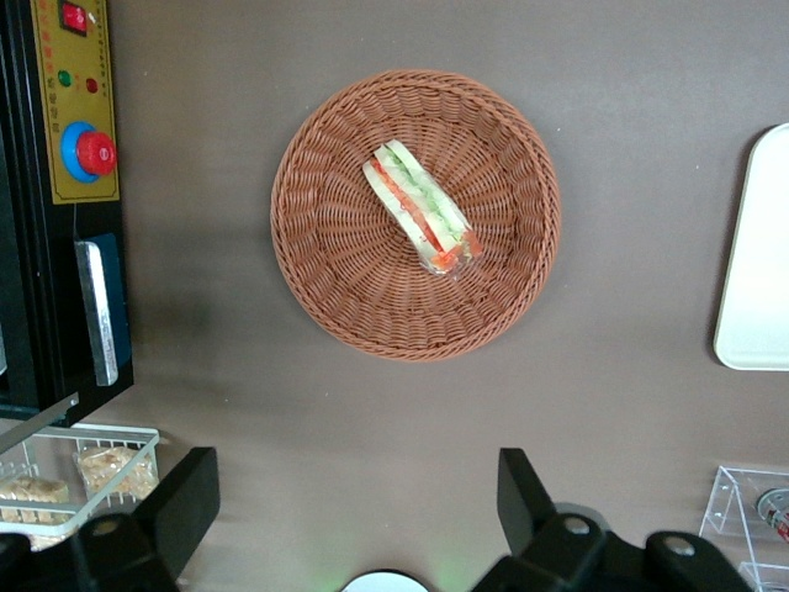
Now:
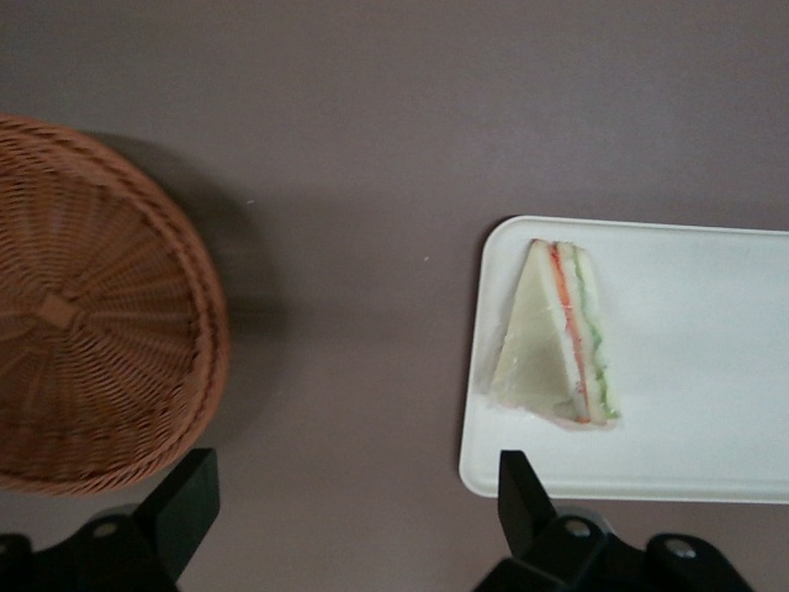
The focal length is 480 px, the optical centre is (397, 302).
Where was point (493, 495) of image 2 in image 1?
[744, 368]
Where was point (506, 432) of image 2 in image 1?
[756, 314]
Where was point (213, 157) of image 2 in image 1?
[534, 96]
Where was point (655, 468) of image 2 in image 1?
out of view
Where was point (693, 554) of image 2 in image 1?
on the gripper
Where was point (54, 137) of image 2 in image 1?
[453, 83]
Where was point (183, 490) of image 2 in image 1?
on the gripper
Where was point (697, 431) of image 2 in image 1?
out of view
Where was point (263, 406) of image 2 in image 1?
[552, 297]
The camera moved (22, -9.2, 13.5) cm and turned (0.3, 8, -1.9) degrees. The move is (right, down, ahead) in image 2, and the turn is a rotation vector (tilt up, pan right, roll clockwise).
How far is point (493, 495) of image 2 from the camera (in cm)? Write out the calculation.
In image 1: (744, 368)
Lens distortion: small
Without the rotation = (744, 368) rotated by (-0.3, -8, 1.9) degrees = (649, 374)
Parallax in x = 649 - 493 = 156 px
Pixels from centre = 649 - 397 = 252 px
Depth = (focal length × move right - pixels from centre × move ahead) / parallax = (480 × 22 - 252 × 13.5) / 156 = (10560 - 3402) / 156 = 7158 / 156 = 45.9 cm
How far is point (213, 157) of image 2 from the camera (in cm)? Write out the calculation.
In image 1: (534, 96)
Lens distortion: small
Without the rotation = (534, 96) rotated by (-0.3, -8, 1.9) degrees = (470, 109)
Parallax in x = 470 - 213 = 257 px
Pixels from centre = 470 - 397 = 73 px
Depth = (focal length × move right - pixels from centre × move ahead) / parallax = (480 × 22 - 73 × 13.5) / 257 = (10560 - 985.5) / 257 = 9574.5 / 257 = 37.3 cm
